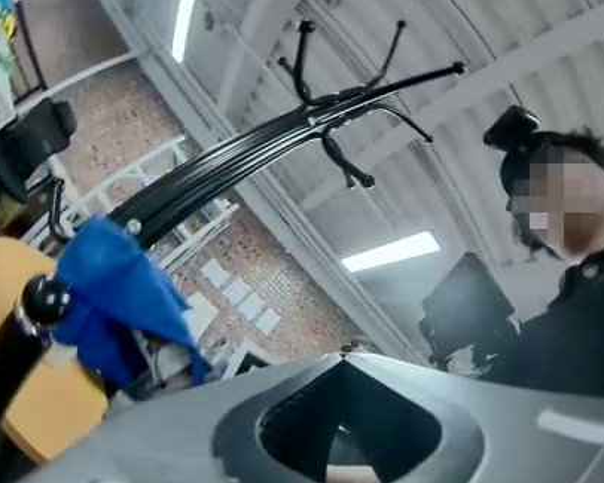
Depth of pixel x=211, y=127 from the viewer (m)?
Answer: ~2.92m
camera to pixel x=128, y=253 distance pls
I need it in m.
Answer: ~0.16m
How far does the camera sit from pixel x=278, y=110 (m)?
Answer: ~2.47m
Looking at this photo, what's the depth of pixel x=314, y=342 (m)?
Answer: ~3.03m
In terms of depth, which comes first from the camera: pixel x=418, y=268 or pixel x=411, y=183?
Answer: pixel x=411, y=183
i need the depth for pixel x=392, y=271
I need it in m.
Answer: ~2.94m
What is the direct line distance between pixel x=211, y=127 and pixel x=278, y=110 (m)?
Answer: ~1.09m
